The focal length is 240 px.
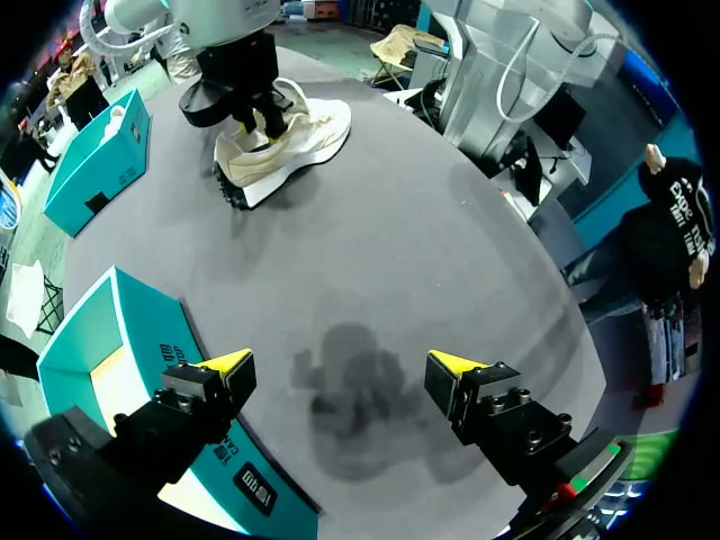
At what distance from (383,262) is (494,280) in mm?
190

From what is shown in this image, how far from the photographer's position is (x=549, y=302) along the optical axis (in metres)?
0.33

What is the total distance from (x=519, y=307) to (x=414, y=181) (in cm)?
28.5

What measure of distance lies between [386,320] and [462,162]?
1.225 ft

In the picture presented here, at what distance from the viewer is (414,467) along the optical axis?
0.23m

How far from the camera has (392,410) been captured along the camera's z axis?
25.9 cm

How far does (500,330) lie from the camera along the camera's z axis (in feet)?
1.01

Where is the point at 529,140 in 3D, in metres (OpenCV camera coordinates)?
(0.712, -0.519, 0.648)

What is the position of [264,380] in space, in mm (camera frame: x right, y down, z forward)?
(-108, 138, 259)

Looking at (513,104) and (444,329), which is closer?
(444,329)

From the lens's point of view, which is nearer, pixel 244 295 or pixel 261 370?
pixel 261 370

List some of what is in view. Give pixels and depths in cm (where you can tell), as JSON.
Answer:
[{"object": "open teal shoebox", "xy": [102, 338]}, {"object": "shoe", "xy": [281, 142], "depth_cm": 29.2}]

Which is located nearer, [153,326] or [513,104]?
[153,326]

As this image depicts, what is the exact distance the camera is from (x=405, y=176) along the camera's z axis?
1.296 ft

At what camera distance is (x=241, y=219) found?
0.34m

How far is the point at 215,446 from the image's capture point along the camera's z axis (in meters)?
0.15

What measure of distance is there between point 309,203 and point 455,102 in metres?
0.70

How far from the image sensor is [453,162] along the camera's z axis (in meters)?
0.43
